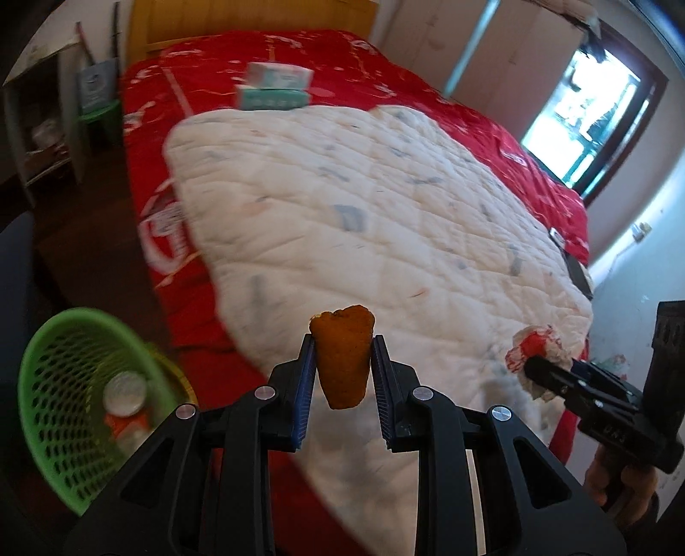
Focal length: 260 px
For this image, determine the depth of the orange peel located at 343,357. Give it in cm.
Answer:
10.9
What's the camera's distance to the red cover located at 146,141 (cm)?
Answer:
39.8
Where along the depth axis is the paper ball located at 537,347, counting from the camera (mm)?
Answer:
149
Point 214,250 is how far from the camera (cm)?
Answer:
24.1
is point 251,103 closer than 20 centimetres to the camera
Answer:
no
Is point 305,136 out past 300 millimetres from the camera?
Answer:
yes
